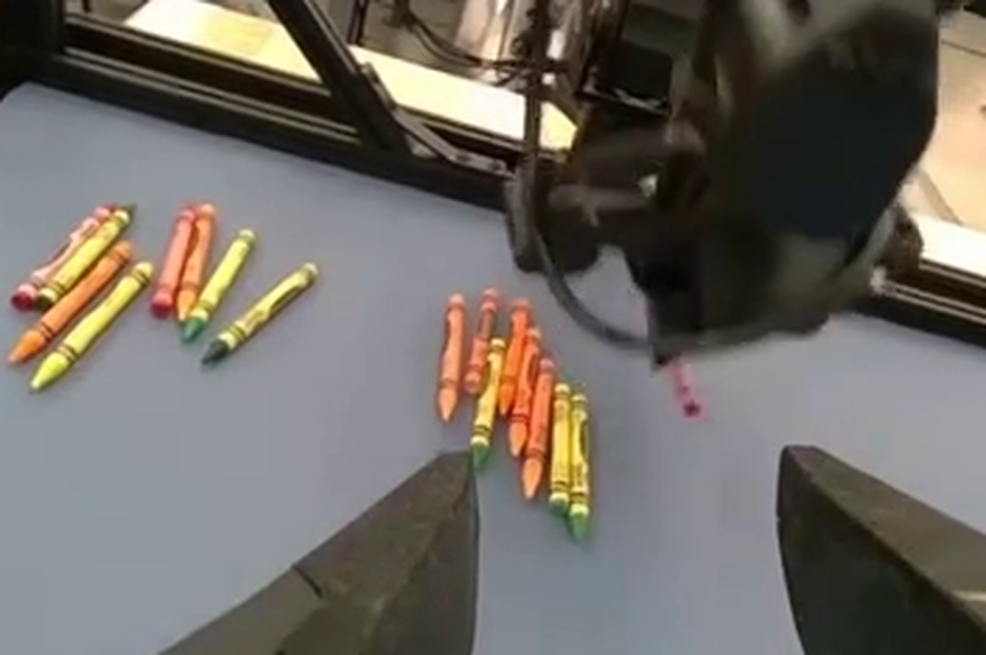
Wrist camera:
- Is the yellow-green crayon at (99, 320) leftward or rightward of the gripper?
- left
- Advance the TCP 200 millimeters along its approach direction: would it remain short of the yellow-green crayon at (99, 320)?
- yep
